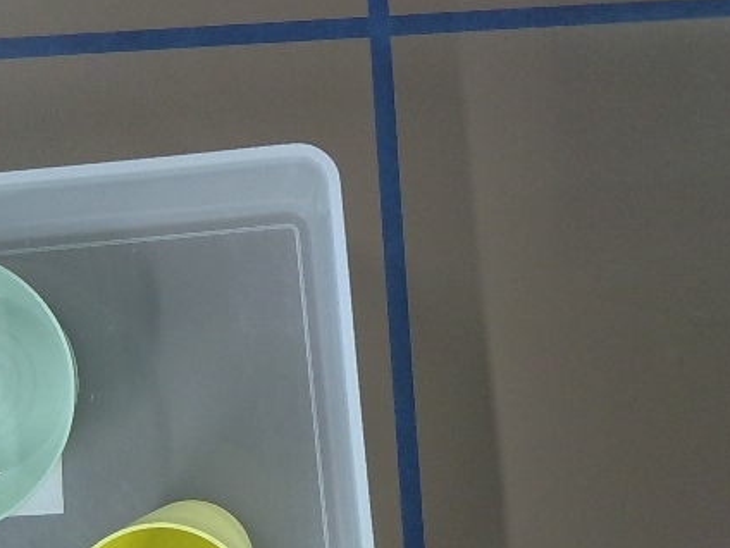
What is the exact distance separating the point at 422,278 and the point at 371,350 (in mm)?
42

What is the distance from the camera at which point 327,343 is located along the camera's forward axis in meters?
0.376

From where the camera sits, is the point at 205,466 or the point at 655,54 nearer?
the point at 205,466

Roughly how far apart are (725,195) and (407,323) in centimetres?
16.5

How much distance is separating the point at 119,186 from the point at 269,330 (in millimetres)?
110

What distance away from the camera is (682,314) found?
0.393m

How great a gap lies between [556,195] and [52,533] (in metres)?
0.287

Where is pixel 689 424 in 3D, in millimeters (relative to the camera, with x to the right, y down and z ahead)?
(154, 72, 391)

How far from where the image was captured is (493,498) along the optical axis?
381 mm

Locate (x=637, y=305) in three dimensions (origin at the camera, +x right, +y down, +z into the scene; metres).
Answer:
(0.130, 0.015, 0.392)

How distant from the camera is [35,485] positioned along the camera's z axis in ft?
1.094

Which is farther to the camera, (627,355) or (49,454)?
(627,355)

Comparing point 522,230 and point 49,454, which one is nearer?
point 49,454

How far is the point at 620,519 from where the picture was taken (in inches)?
15.17

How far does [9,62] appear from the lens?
0.374 metres

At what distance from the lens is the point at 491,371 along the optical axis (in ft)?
1.261

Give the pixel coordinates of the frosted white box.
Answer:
(336,392)

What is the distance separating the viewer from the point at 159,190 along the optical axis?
1.017ft
